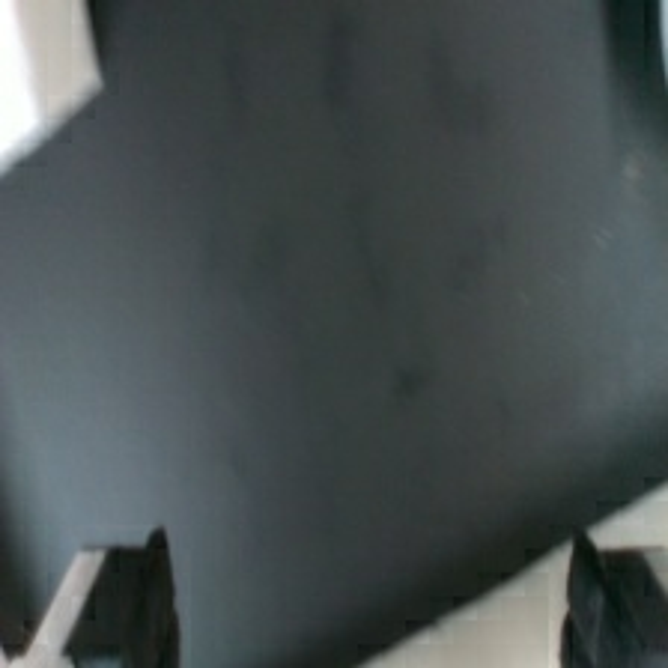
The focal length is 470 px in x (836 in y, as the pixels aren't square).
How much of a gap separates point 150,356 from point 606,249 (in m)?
0.159

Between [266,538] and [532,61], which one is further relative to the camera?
[266,538]

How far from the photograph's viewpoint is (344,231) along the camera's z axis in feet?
0.506

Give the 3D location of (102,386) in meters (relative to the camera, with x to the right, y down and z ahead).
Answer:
(-0.079, 0.011, 0.159)

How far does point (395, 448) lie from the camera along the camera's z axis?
0.579 ft

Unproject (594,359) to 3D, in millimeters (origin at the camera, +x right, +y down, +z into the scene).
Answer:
(96, 7, 178)

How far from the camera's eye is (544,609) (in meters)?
0.202

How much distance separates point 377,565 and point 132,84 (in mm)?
130

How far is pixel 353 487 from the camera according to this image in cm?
17.9

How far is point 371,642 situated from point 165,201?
5.03 inches

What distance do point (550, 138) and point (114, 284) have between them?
144 mm

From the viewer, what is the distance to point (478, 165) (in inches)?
6.12

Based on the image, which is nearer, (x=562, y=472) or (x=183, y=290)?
(x=183, y=290)

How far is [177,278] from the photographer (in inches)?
5.91

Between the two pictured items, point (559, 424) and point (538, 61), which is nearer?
point (538, 61)

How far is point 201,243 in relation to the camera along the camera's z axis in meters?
0.148

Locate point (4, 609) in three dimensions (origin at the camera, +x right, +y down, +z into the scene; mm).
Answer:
(-125, 59, 176)

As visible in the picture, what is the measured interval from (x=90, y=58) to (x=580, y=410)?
18.1 centimetres

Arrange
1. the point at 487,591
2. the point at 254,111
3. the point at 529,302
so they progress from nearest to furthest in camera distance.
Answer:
the point at 254,111
the point at 529,302
the point at 487,591

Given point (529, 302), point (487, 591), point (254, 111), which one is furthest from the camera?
point (487, 591)

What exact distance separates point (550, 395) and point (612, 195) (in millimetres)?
46

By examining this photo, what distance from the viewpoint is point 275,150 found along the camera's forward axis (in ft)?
0.476

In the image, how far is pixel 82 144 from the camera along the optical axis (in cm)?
14.1
